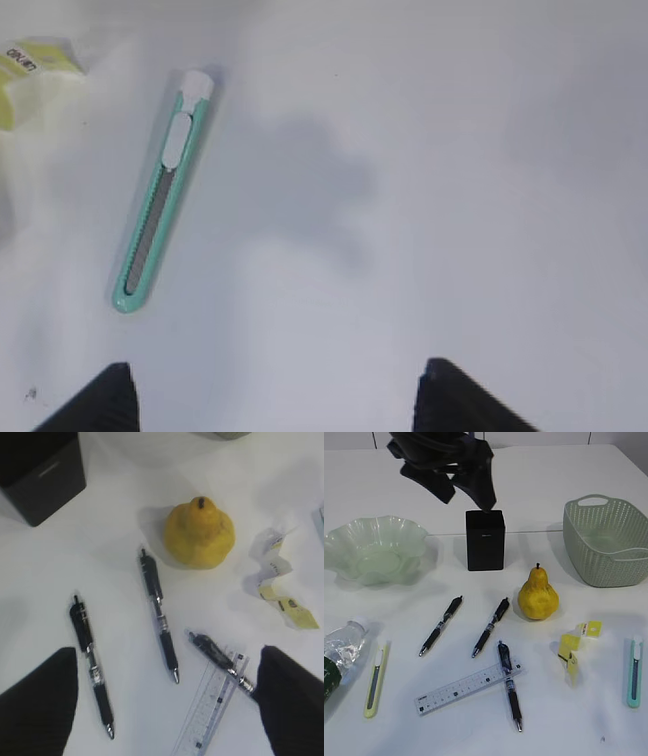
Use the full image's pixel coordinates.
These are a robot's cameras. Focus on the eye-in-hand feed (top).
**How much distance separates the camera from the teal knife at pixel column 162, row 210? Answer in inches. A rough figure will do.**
Approximately 11 in

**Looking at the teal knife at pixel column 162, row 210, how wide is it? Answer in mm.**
Approximately 16 mm

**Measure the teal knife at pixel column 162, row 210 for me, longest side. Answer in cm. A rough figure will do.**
Approximately 13 cm

